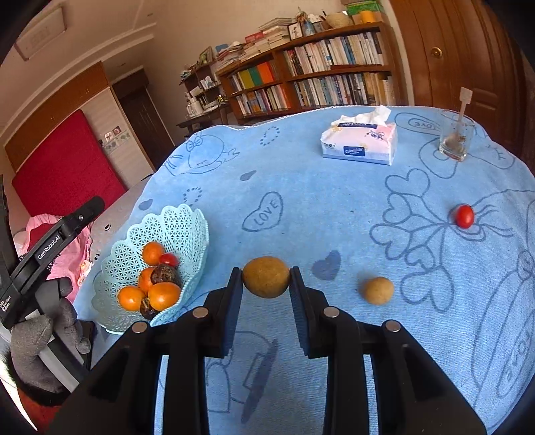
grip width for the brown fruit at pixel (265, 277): 3 cm
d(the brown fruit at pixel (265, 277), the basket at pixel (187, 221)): 23 cm
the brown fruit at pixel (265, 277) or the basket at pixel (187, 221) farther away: the basket
